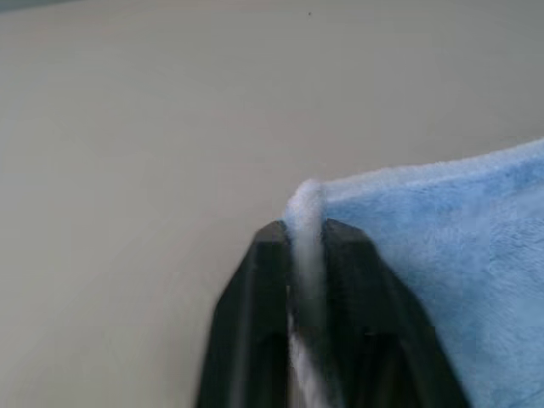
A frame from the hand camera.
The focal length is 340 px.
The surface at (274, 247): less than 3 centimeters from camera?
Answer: no
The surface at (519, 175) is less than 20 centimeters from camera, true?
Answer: yes
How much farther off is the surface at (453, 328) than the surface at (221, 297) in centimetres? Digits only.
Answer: 2.6
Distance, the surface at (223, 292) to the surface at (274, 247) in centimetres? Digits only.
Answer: 1.4
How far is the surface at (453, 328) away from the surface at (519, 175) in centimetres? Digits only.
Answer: 6.9
